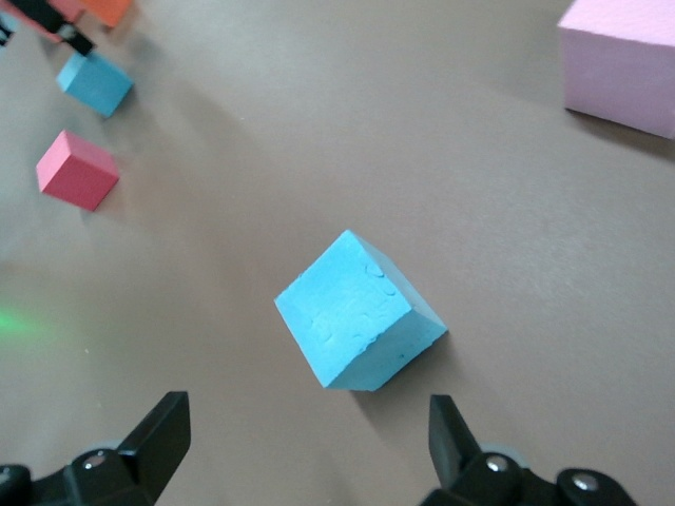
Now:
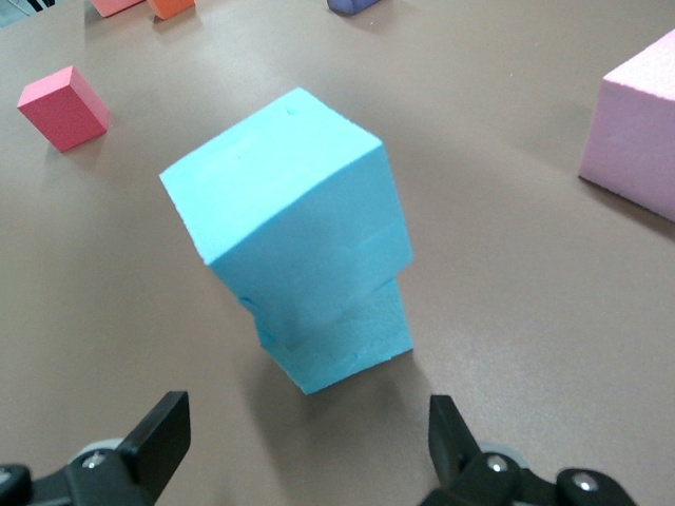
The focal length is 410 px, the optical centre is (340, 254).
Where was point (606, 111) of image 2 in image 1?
[573, 54]
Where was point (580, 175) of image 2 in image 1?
[566, 107]
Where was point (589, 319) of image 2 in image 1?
[596, 267]
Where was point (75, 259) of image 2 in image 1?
[150, 313]
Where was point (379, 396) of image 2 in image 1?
[431, 378]
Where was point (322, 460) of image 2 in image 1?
[401, 439]
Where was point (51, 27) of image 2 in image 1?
[16, 72]
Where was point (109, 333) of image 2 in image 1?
[204, 372]
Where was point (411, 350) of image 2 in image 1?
[447, 331]
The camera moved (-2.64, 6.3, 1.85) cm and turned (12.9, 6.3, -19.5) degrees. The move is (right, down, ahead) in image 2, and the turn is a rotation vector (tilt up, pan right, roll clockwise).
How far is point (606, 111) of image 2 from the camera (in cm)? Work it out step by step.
Match in image 1: (573, 54)
Lens distortion: small
With the camera's turn undone = (573, 54) rotated by (-12.9, -6.3, 19.5) degrees = (538, 235)
Disparity in y = 235 - 111 = 124 px
Pixels from centre = 235 - 254 = -19 px
Depth = (focal length · move down - pixels from centre · move ahead) / disparity = (410 · 6.3 - (-19) · 1.85) / 124 = (2583 - (-35.15)) / 124 = 2618.15 / 124 = 21.1 cm
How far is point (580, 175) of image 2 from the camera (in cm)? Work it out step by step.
Match in image 1: (566, 107)
Lens distortion: small
With the camera's turn undone = (566, 107) rotated by (-12.9, -6.3, 19.5) degrees = (522, 276)
Disparity in y = 276 - 175 = 101 px
Pixels from centre = 276 - 254 = 22 px
Depth = (focal length · move down - pixels from centre · move ahead) / disparity = (410 · 6.3 - 22 · 1.85) / 101 = (2583 - 40.7) / 101 = 2542.3 / 101 = 25.2 cm
